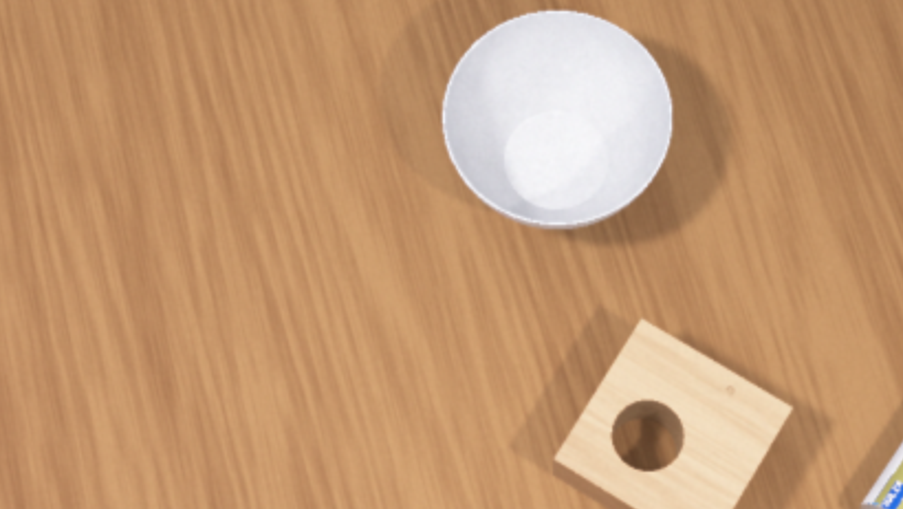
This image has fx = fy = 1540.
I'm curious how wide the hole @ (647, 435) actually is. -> 5.1 centimeters.
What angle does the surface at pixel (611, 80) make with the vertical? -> 29 deg.
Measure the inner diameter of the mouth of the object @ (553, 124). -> 16.2 centimeters.
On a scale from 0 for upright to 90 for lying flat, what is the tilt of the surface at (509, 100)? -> 34 deg.
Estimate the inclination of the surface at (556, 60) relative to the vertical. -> 28 deg.
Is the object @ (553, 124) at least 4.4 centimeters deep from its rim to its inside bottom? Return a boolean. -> True
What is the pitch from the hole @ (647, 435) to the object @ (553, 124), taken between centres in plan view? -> 23.7 centimeters.
